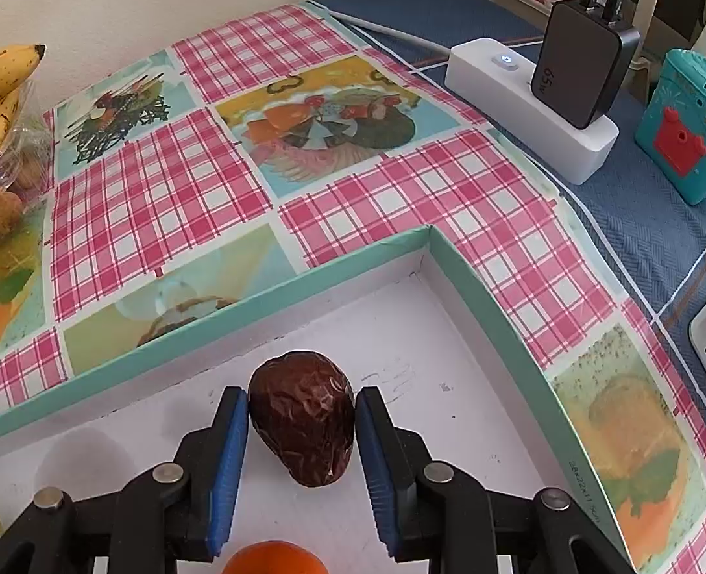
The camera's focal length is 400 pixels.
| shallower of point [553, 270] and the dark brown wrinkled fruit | dark brown wrinkled fruit |
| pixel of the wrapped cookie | No wrapped cookie in this image |
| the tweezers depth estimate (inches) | Tweezers not visible |
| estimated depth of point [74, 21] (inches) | 8.6 |
